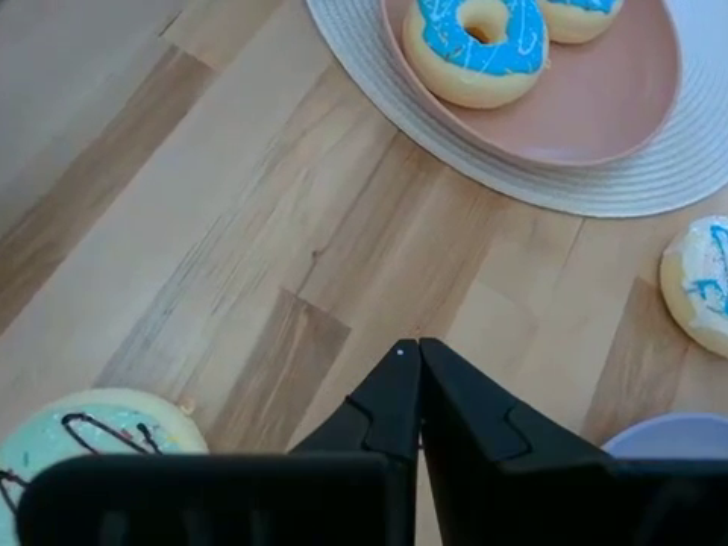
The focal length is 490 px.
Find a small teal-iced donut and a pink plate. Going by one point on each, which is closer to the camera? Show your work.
Small teal-iced donut: pixel (475, 40), depth ≈ 26.4 cm
Pink plate: pixel (590, 114), depth ≈ 30.2 cm
Comparison: 26.4 < 30.2
Closer: small teal-iced donut
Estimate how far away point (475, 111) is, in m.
0.279
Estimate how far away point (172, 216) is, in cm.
23.9
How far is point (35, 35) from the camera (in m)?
0.248
